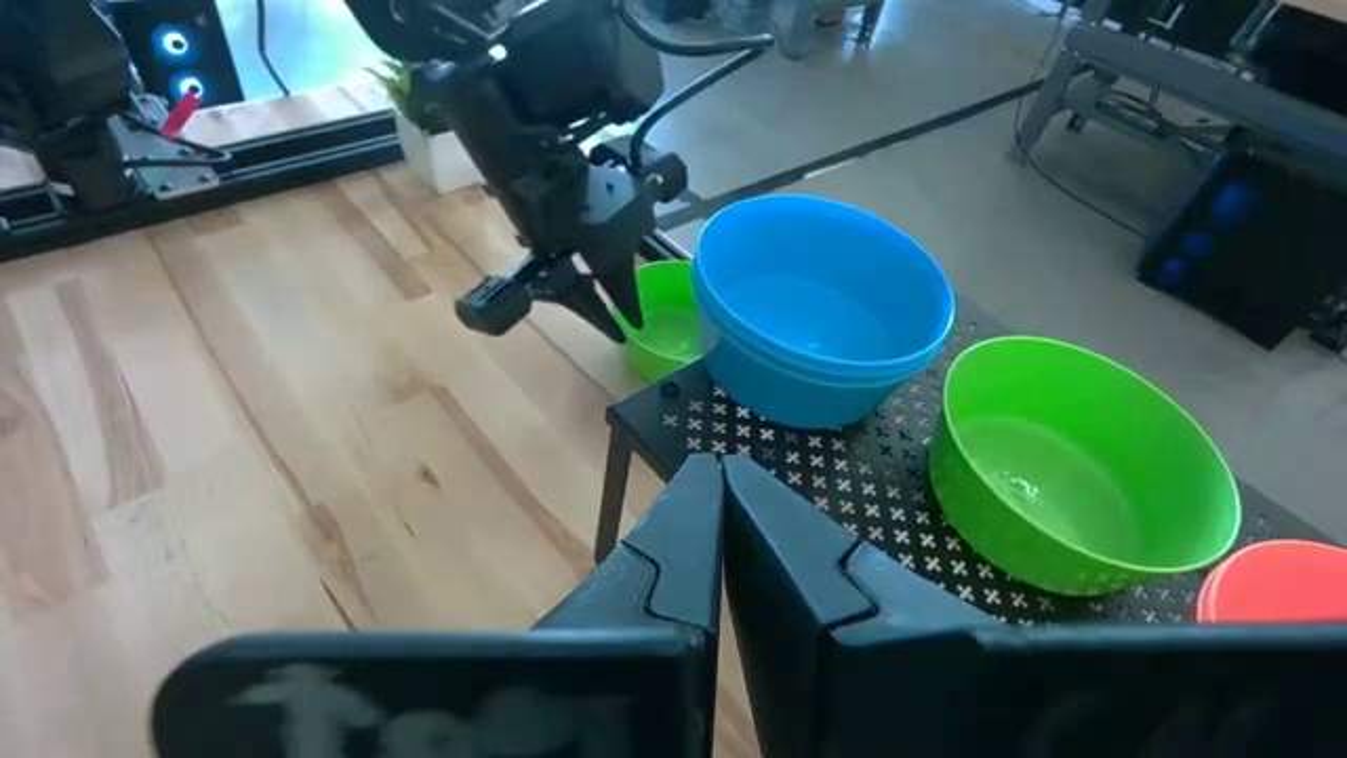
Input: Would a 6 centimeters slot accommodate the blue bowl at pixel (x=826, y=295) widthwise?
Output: no
